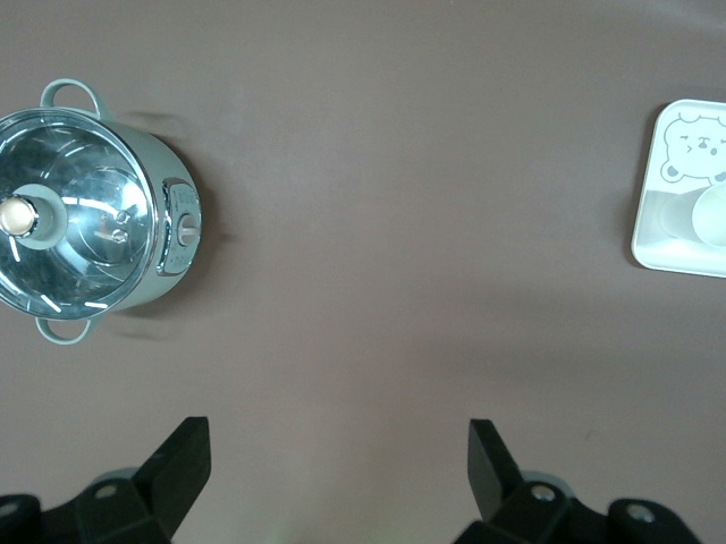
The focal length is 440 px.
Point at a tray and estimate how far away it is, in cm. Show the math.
Location: (669, 256)
Edge pixels: (678, 100), (678, 272)
Apparent span = 272 − 100 = 172 px
Real span ≈ 22.5 cm
Distance from the camera = focal length × real span / apparent span = 440 × 22.5 / 172 = 57.6 cm
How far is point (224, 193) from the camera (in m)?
0.619
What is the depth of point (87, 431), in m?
0.677
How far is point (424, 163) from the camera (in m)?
0.599
